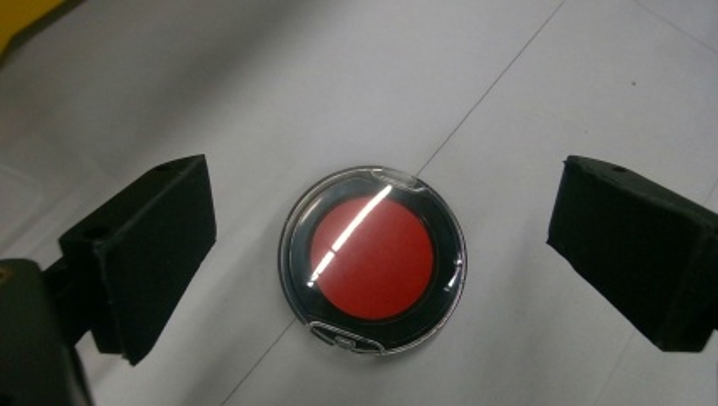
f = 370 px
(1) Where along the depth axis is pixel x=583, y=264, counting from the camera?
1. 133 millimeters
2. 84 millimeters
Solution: 2
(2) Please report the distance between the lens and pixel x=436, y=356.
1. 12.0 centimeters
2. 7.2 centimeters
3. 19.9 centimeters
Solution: 1
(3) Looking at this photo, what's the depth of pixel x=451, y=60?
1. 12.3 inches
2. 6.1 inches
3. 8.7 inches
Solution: 2
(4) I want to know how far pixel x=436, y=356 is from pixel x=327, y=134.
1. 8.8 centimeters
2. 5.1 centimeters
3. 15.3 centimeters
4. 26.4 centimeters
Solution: 1
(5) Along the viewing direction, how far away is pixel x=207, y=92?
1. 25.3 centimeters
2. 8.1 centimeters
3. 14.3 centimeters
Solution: 3
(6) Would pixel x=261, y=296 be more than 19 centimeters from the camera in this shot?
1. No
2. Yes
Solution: 1
